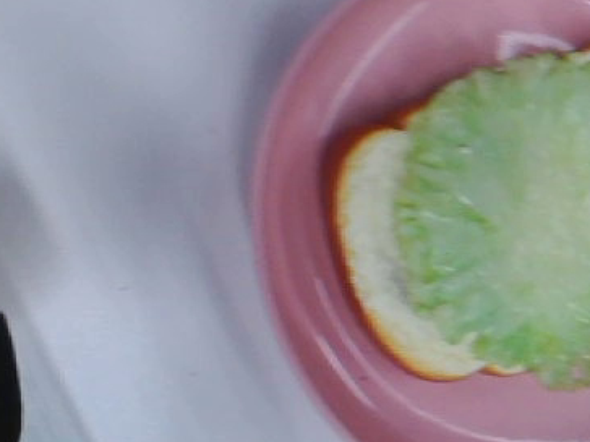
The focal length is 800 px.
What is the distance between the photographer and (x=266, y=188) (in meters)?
0.277

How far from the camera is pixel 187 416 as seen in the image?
11.92 inches

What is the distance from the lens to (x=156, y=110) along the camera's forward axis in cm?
29.4

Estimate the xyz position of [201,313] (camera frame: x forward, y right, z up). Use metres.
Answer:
(0.301, -0.034, -0.034)

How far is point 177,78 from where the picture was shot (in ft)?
0.964

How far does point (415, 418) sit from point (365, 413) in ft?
0.072

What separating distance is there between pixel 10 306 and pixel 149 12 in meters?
0.116

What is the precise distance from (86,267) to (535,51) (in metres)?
0.188

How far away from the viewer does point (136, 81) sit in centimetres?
29.2

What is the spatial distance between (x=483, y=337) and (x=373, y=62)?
0.352 feet

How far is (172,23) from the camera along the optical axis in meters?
0.292

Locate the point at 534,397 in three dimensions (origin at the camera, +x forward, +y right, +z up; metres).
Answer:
(0.307, 0.091, -0.067)

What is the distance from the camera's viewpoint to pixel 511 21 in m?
0.303

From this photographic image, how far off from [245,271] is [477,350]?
89 mm

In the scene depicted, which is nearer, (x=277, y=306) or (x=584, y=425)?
(x=277, y=306)

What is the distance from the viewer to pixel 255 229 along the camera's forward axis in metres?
0.275

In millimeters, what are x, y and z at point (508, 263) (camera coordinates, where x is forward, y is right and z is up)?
(281, 75, -15)

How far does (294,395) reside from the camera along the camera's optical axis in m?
0.306

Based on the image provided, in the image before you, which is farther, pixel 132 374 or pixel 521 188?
pixel 132 374

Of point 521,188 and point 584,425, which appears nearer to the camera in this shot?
point 521,188
